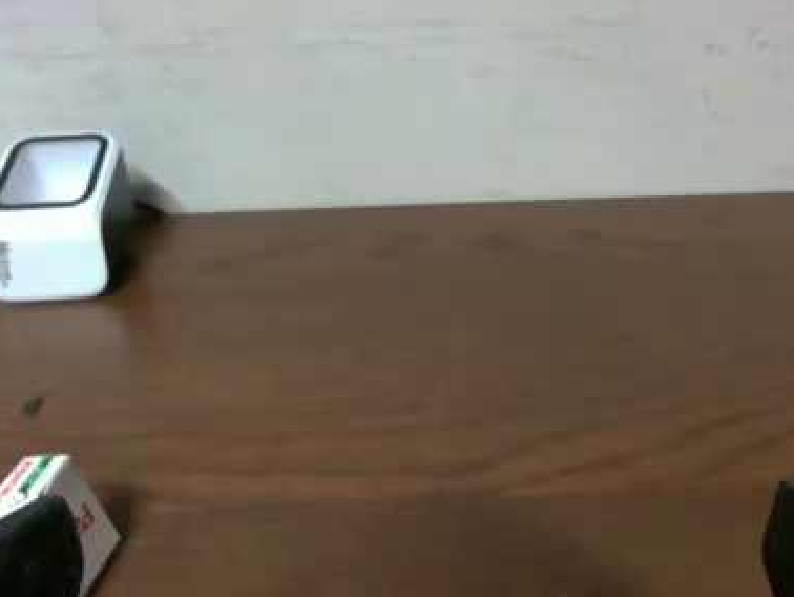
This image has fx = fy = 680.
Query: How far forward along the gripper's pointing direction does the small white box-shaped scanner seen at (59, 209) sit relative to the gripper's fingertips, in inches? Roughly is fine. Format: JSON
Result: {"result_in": 15}
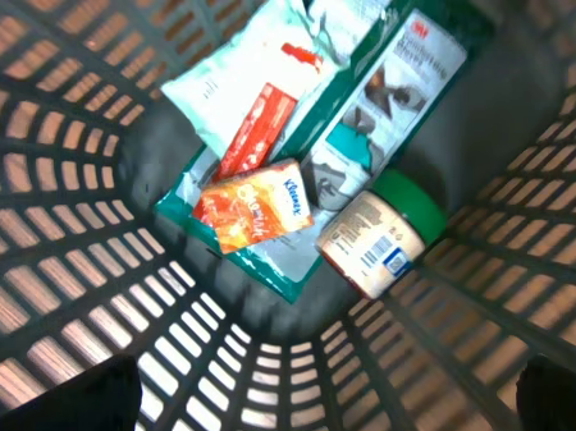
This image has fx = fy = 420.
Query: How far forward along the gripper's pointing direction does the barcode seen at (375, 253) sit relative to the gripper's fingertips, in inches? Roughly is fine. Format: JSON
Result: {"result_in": 7}
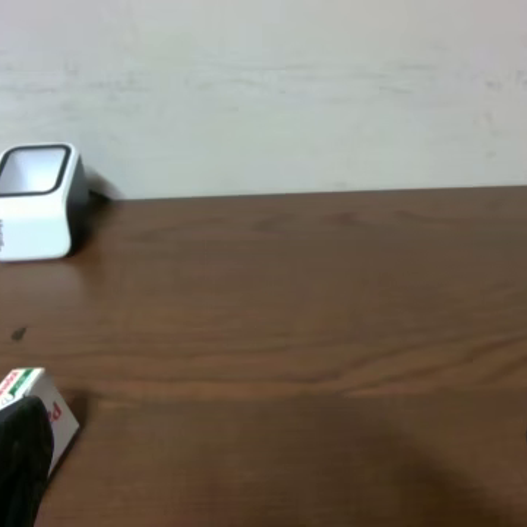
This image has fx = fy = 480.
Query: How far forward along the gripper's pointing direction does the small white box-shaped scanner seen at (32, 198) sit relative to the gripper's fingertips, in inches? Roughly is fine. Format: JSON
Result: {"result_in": 15}
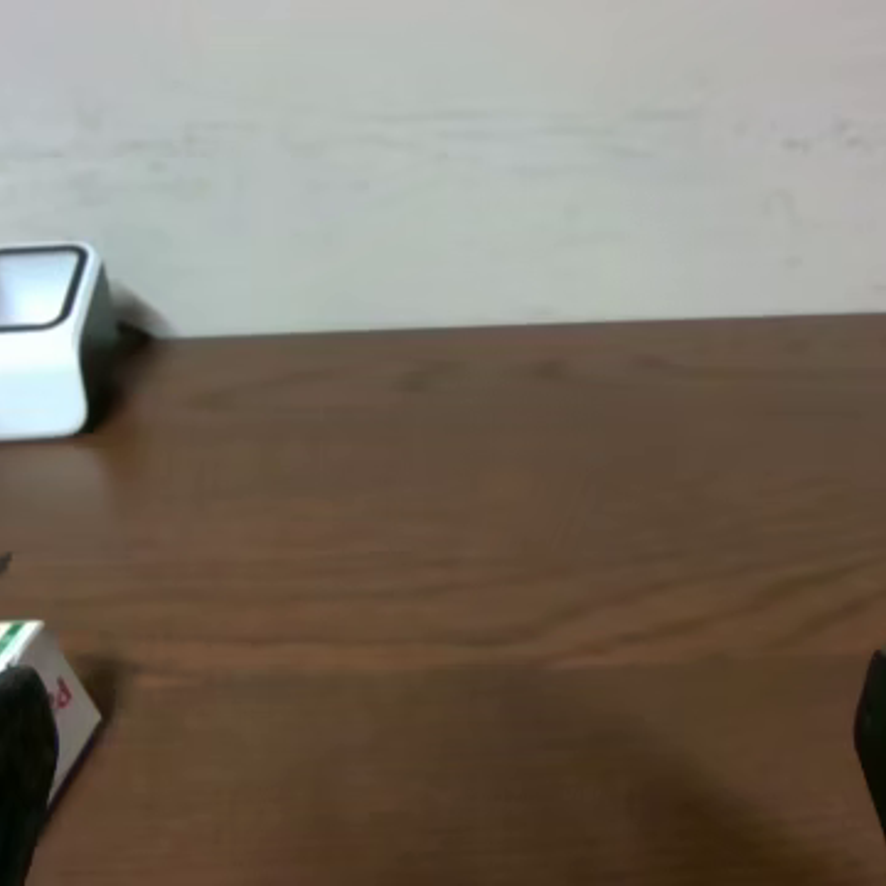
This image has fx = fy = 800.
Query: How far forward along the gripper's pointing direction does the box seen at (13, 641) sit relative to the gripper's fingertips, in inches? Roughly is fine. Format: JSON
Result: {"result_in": 6}
